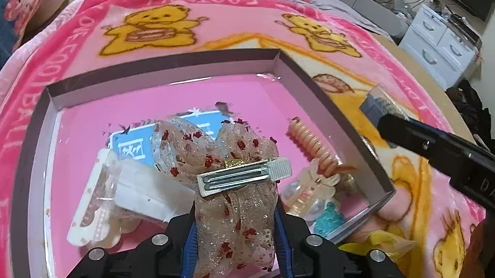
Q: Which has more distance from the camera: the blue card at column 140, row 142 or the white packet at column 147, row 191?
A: The blue card is farther.
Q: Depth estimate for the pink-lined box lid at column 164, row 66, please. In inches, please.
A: Around 8.8in.
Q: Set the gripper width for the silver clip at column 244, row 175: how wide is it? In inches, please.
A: Maybe 0.4in.
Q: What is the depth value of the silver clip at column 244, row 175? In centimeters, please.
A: The camera is 10.1cm from the silver clip at column 244, row 175.
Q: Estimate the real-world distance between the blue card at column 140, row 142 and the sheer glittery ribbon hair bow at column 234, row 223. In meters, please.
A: About 0.126m, straight-line.
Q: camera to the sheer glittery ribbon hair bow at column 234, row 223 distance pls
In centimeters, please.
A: That's 9.9cm.
